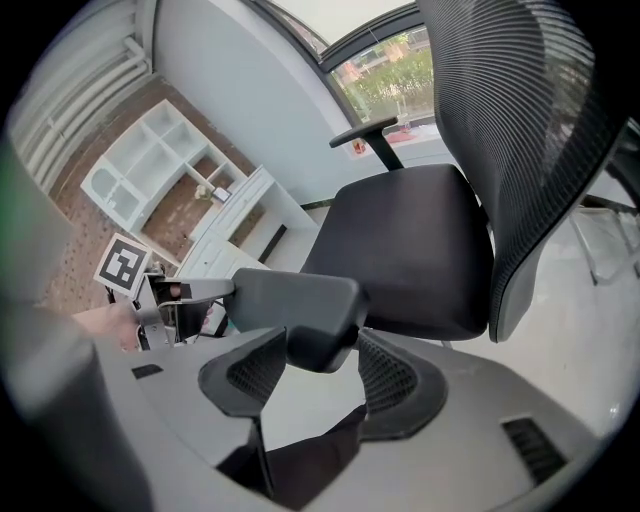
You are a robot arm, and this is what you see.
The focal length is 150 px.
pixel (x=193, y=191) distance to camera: 47.1 inches
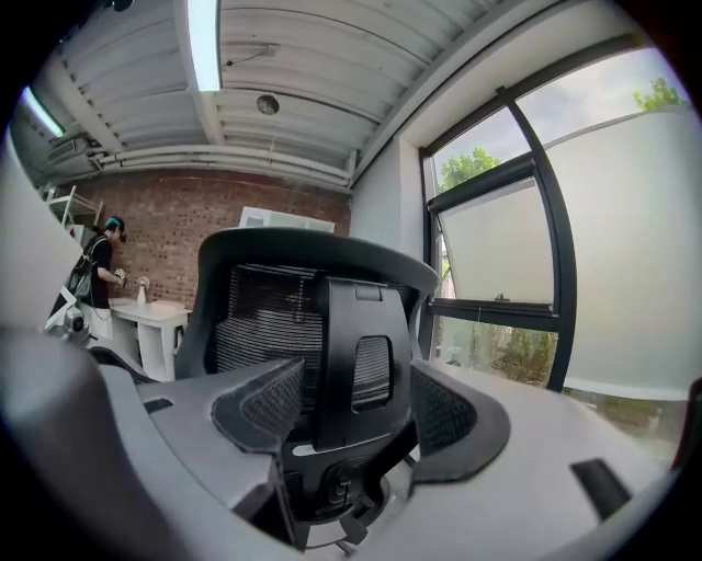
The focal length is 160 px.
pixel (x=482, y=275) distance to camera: 37.4 inches
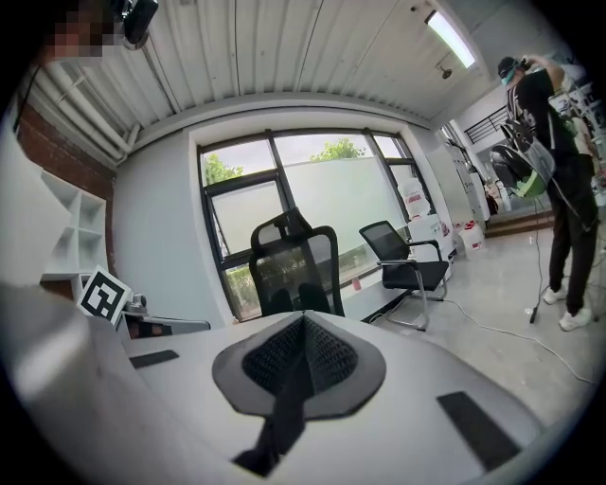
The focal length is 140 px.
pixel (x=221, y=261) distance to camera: 53.6 inches
